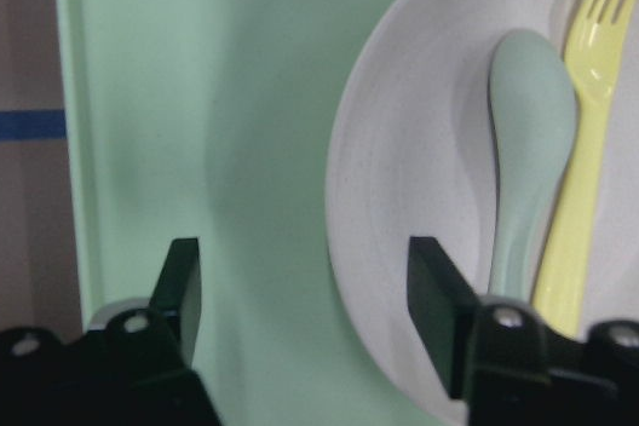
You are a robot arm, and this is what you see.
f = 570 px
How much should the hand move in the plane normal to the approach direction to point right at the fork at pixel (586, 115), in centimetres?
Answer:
right by 11.5, up by 3.3
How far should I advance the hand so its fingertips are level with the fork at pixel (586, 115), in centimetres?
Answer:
7.6
